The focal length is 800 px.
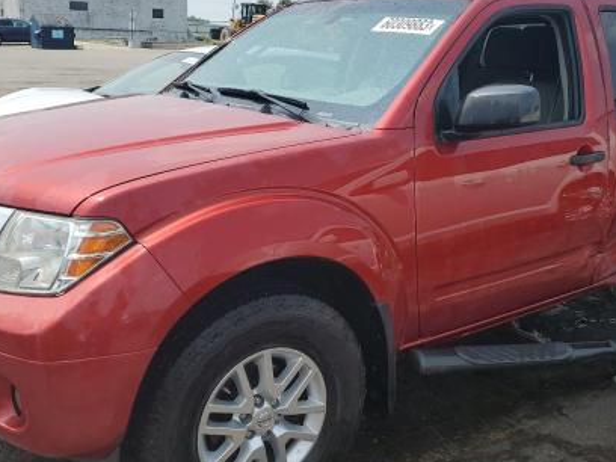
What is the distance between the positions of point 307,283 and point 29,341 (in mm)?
958

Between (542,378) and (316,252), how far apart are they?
206cm

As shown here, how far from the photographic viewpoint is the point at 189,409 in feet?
8.05

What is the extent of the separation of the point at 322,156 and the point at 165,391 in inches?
36.2

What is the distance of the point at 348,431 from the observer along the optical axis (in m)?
2.89

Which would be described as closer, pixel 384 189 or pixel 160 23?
pixel 384 189

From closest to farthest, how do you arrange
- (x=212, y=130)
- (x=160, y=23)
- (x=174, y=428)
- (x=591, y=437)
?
(x=174, y=428)
(x=212, y=130)
(x=591, y=437)
(x=160, y=23)

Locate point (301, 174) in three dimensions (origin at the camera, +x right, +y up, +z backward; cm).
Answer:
(-2, 19, -264)

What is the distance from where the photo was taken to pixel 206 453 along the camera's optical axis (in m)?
2.56

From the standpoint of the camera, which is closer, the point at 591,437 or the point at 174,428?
the point at 174,428

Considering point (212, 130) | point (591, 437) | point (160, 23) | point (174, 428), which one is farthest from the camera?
point (160, 23)

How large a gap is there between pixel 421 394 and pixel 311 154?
1698 millimetres

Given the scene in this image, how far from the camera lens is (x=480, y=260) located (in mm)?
3231

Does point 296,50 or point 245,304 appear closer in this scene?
point 245,304

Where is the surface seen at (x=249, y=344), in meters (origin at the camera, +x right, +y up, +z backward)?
(-0.18, -0.36, -2.52)

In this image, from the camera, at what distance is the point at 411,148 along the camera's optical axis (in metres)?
2.92

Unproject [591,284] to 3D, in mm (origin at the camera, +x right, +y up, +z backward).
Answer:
(1402, -266, -3912)

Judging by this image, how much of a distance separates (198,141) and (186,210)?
0.41m

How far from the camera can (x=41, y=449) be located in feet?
7.64

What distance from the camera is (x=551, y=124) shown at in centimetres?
346

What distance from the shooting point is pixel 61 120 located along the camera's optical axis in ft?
10.3

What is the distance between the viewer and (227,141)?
273 centimetres

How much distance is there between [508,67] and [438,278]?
1.29 meters
